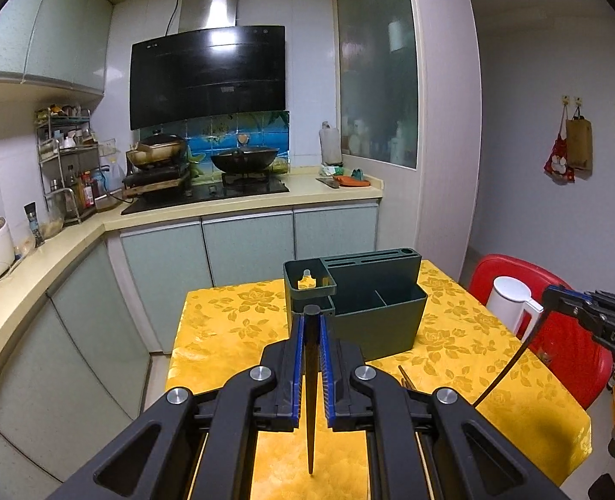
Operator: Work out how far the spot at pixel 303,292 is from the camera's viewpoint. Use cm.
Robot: 31.4 cm.
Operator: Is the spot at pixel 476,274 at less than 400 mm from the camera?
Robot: no
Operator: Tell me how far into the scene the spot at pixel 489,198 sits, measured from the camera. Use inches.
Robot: 72.7 in from the camera.
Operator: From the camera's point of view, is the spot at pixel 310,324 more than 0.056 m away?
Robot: yes
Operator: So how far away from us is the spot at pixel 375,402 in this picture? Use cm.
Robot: Looks like 6.2 cm.
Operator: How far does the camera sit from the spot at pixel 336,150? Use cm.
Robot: 142.4 cm.
